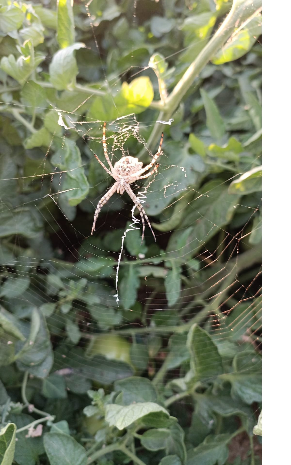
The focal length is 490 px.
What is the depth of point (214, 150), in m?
0.168
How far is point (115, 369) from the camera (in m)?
0.193
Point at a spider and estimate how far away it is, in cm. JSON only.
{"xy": [125, 179], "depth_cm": 21.4}
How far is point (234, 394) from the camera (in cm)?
18.4
